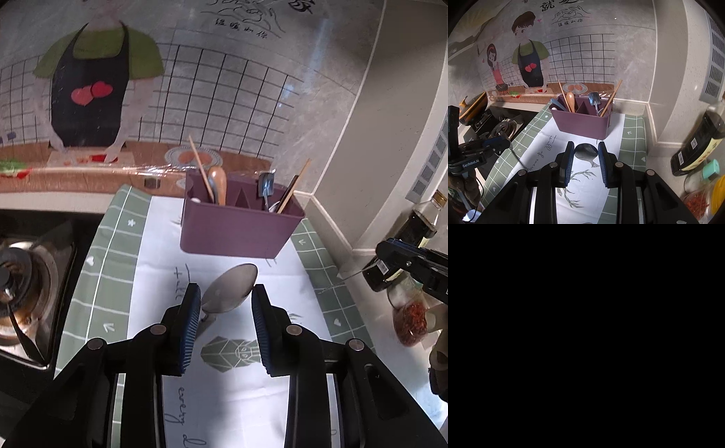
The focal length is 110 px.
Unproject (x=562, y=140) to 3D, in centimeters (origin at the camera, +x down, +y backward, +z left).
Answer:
(8.1, -34.9, 7.8)

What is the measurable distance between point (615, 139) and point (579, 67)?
0.291 m

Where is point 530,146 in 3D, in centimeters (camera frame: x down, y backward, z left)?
(10.6, -33.8, 20.0)

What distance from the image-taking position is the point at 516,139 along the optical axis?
352mm

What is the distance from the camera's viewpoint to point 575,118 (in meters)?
0.304

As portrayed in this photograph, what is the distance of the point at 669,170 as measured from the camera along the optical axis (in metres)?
0.212

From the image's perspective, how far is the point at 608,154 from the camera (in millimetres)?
96

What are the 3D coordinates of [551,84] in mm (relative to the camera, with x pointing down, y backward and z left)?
(-154, -463, 158)

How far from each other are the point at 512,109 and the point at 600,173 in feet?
2.048

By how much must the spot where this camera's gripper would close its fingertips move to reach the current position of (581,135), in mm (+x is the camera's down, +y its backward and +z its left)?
(24, -227, 17)

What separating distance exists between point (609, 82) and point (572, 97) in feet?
0.501

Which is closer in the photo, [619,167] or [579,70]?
[619,167]

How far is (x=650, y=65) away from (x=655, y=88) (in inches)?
3.35

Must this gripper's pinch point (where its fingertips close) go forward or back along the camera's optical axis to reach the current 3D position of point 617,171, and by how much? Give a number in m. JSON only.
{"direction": "back", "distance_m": 0.058}

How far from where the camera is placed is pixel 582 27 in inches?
10.39

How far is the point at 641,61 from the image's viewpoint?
0.946ft

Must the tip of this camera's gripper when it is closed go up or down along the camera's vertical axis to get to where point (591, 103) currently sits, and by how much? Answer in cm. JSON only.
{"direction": "up", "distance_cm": 7.7}

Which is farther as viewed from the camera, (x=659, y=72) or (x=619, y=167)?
(x=659, y=72)

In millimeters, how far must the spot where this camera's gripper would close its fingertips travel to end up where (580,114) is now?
165

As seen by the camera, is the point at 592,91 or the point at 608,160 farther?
the point at 592,91

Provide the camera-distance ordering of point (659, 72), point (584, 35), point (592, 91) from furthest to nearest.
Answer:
point (592, 91), point (584, 35), point (659, 72)

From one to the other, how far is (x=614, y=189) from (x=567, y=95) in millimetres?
316

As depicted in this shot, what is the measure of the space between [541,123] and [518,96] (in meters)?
0.336

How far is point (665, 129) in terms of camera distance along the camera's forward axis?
207 millimetres

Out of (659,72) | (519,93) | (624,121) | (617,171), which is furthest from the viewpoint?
(519,93)

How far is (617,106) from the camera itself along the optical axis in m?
0.423

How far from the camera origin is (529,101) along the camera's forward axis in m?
0.571
